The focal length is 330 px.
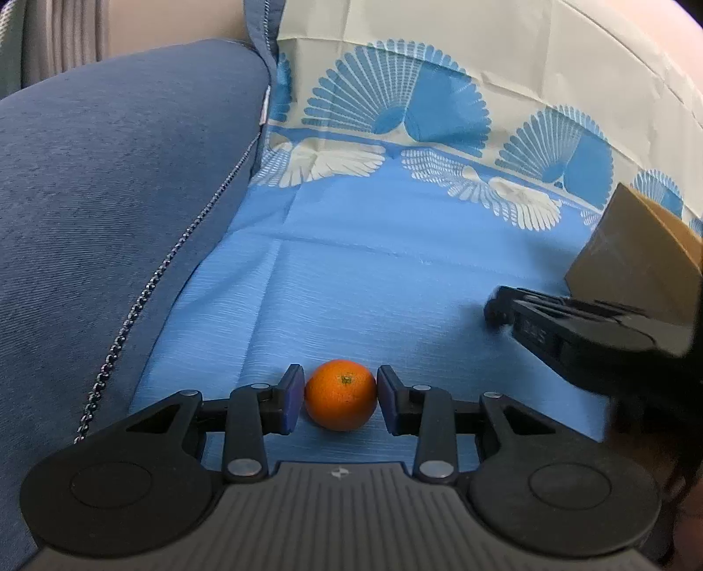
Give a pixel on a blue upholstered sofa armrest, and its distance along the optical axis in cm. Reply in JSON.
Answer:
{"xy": [110, 211], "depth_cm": 12.9}

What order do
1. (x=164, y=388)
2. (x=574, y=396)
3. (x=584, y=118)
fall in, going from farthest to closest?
1. (x=584, y=118)
2. (x=574, y=396)
3. (x=164, y=388)

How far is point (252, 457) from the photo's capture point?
6.3 cm

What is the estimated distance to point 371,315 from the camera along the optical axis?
0.23 m

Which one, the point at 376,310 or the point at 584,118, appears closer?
the point at 376,310

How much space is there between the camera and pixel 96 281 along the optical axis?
124mm

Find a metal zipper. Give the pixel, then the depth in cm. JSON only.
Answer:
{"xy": [151, 283], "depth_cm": 18.1}

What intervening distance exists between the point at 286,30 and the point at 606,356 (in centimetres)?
49.3

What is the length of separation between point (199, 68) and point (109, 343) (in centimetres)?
24.6

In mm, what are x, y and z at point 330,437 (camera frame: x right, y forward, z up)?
(-7, 166, -78)

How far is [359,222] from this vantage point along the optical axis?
0.31m

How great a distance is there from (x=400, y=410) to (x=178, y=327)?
0.17 metres

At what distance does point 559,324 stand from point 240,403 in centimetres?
12.6

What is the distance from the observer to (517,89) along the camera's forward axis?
37.2 centimetres

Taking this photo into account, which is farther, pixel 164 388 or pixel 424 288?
pixel 424 288

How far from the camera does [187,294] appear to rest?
0.758 ft

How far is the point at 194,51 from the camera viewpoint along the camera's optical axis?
24.9cm

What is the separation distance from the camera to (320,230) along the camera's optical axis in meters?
0.29

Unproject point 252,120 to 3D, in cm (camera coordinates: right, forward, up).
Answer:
(-10.5, 33.2, 20.2)
